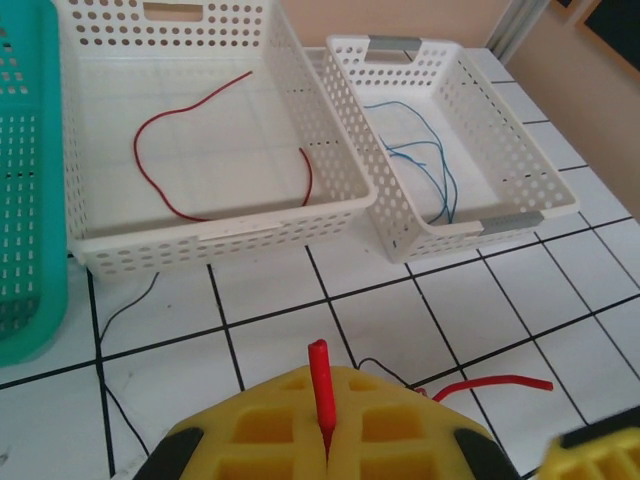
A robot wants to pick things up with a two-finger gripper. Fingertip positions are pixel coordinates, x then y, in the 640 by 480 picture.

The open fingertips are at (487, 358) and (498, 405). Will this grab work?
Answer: Yes

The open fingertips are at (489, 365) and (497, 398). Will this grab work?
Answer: Yes

